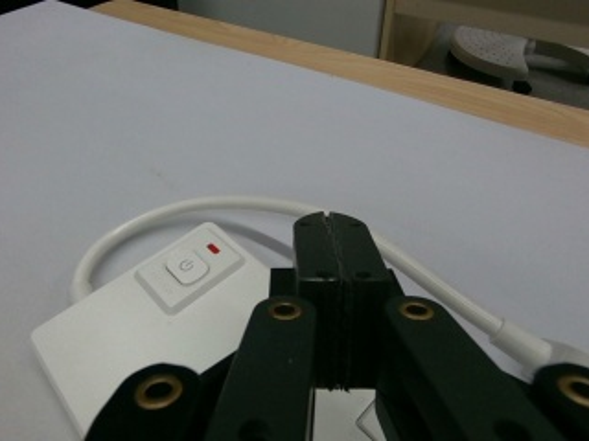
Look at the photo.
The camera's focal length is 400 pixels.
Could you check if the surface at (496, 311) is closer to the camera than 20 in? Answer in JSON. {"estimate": true}
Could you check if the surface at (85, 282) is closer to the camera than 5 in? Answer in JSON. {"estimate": false}
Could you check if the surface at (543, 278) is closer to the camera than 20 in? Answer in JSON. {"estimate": true}
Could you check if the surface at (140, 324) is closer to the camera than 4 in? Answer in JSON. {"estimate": false}
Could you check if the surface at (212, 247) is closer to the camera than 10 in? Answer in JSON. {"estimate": true}
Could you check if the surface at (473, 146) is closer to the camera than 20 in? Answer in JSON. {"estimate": true}
